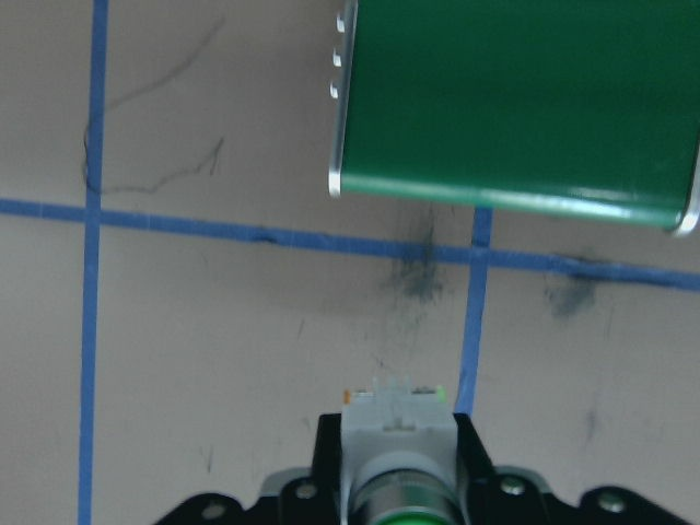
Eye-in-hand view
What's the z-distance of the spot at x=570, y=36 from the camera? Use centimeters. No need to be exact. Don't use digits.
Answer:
Twenty-one centimetres.
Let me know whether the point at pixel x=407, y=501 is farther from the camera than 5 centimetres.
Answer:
Yes.
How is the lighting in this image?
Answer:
Rather dim
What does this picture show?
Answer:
A gripper points down at a pale, smudged surface marked with blue lines, with a green, metal-edged object at the upper right.
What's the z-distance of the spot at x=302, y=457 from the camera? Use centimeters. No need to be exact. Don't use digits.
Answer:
Thirty-two centimetres.
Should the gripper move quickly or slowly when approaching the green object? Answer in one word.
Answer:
Slowly
